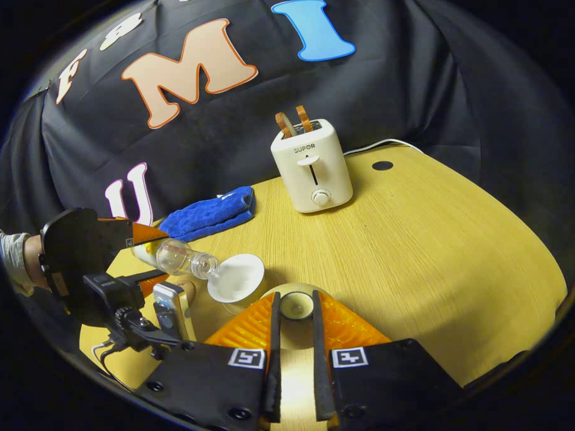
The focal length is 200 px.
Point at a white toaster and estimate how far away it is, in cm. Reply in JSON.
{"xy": [308, 154], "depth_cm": 33.1}
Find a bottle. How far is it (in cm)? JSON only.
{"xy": [168, 253], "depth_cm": 21.3}
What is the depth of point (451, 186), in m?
0.327
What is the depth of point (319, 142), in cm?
32.0
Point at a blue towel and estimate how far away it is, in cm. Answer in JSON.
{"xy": [207, 217], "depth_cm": 49.7}
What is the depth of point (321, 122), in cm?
42.7
